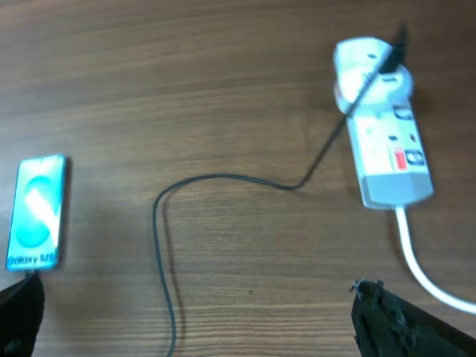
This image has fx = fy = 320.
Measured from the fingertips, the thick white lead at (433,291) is 31.8 cm away.
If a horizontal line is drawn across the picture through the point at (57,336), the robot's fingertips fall above it.
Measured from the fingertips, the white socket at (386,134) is 33.5 cm away.
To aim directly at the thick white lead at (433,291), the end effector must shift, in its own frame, down.
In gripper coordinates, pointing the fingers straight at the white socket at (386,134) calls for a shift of 20.1 cm right and 3.0 cm down.
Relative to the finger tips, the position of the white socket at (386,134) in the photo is higher.
